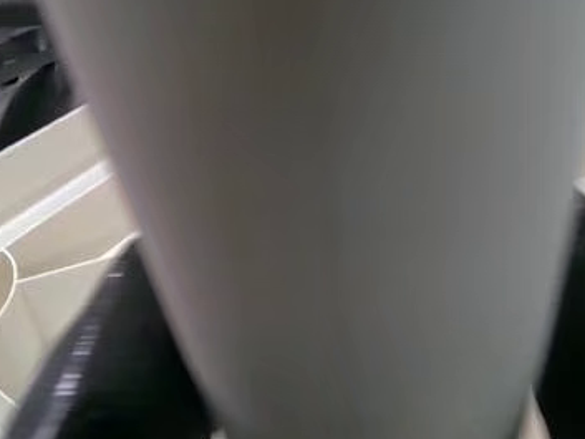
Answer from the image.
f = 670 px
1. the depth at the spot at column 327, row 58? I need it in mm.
approximately 49mm
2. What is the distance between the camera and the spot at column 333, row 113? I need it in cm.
approximately 5.2cm
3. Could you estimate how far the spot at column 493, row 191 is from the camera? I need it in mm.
approximately 60mm
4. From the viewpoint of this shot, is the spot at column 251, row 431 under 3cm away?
nope
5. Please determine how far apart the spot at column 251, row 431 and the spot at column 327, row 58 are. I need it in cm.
approximately 3.7cm
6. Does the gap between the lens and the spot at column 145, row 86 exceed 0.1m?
nope
